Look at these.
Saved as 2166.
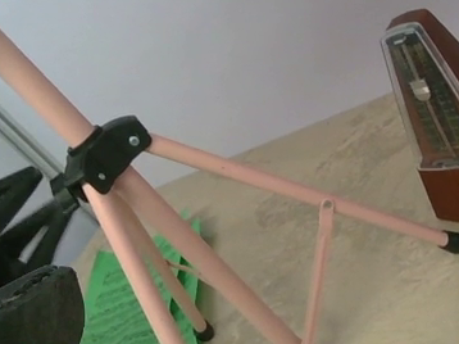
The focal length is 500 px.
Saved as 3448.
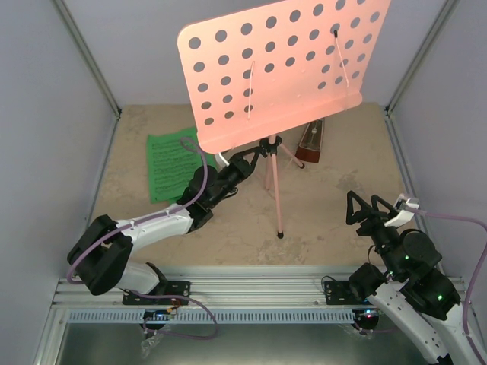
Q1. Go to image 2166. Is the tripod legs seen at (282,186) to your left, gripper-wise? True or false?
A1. true

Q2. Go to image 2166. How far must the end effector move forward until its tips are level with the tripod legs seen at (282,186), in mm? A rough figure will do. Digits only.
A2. 246

